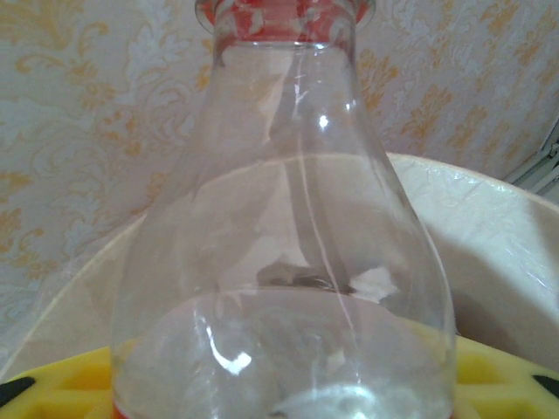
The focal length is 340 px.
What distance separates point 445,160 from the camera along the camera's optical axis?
365 millimetres

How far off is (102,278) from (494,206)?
186mm

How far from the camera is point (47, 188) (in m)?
0.146

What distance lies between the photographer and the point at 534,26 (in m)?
0.298

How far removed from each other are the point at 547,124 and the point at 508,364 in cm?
57.8

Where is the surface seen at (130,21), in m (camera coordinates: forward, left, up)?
(0.126, 0.054, 0.070)

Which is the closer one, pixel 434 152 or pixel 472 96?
pixel 472 96

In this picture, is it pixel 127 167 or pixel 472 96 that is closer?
pixel 127 167

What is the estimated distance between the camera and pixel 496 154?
45.1 cm

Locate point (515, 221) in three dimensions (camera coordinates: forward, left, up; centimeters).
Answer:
(14.7, -10.4, -0.5)

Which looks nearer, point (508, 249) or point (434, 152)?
point (508, 249)

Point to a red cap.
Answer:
(284, 13)

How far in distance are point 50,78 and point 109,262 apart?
0.086 meters

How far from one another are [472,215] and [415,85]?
131 mm

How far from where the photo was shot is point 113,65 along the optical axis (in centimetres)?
13.2

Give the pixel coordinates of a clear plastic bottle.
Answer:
[280, 244]

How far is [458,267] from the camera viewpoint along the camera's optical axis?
0.193 metres

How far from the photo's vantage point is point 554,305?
6.07 inches

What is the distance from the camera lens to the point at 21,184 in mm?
139
